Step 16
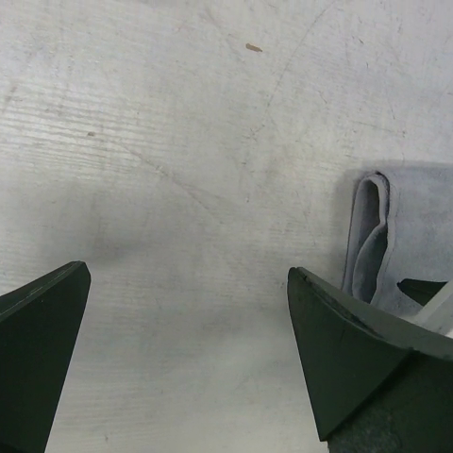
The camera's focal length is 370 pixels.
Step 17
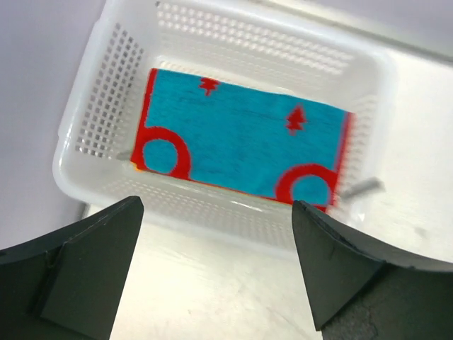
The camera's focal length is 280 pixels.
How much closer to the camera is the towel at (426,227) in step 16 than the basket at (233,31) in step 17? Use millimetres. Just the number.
60
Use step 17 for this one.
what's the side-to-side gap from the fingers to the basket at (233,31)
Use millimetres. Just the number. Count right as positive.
+12
